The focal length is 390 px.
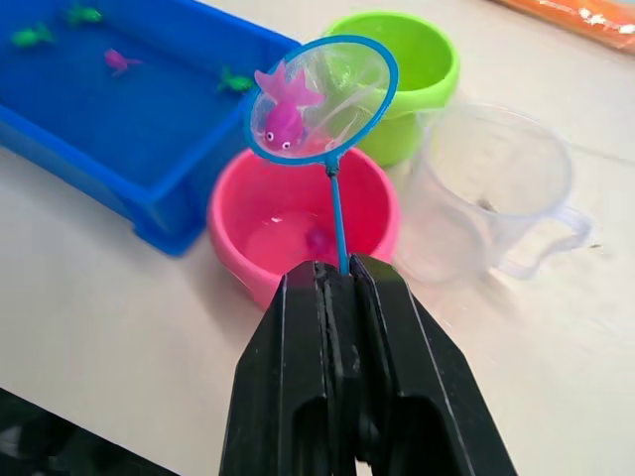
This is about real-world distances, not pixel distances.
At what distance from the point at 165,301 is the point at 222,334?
49 mm

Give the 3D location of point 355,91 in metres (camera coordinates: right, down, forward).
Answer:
(0.018, -0.066, 0.182)

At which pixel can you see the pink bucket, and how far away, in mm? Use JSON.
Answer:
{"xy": [299, 223], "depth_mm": 293}

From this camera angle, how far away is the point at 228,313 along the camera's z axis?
0.889 ft

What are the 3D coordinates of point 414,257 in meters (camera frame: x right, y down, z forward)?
(0.073, 0.018, 0.296)

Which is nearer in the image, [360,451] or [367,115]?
[360,451]

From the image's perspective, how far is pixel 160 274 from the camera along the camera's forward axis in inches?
11.17

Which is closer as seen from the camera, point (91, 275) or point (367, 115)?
point (367, 115)

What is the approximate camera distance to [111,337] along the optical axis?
0.262 m

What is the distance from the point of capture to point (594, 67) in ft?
1.451

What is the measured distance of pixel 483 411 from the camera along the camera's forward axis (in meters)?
0.057

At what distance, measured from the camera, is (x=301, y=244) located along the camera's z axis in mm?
286

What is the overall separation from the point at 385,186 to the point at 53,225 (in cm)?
25.7

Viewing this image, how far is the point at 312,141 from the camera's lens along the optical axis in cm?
18.4

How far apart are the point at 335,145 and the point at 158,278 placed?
0.177m

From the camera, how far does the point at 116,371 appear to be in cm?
25.1

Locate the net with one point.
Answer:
(322, 99)

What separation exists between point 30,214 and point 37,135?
0.246ft

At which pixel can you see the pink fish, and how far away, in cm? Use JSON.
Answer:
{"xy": [283, 110], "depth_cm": 19.0}

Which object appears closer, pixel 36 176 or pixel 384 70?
pixel 384 70
